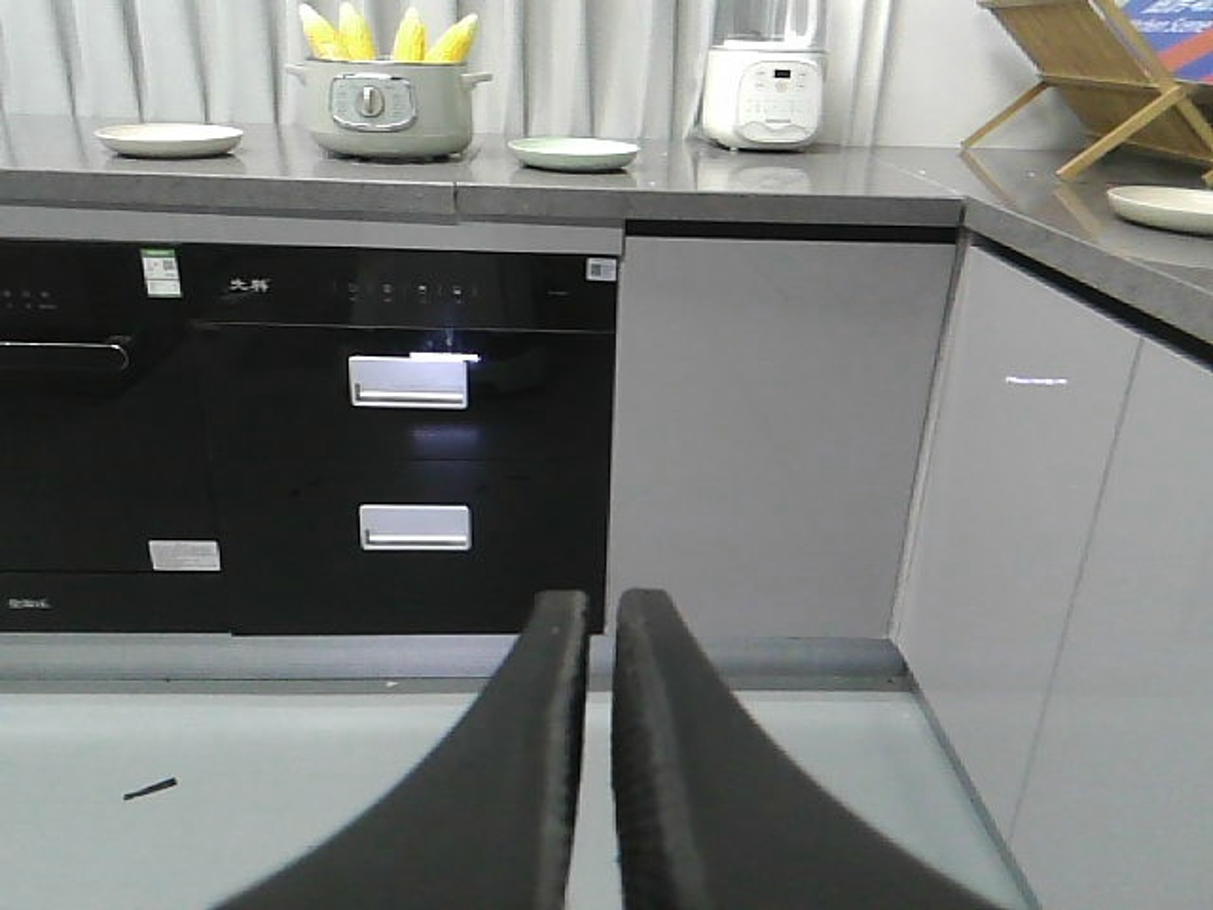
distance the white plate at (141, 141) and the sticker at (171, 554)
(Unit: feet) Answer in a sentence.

Measured point to point, the white plate at (141, 141) and the sticker at (171, 554) are 2.0 feet apart.

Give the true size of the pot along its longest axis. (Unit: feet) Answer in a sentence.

The overall length of the pot works out to 0.8 feet.

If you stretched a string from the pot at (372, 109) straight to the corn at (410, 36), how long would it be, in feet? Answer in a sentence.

As the crow flies, the pot at (372, 109) to the corn at (410, 36) is 0.7 feet.

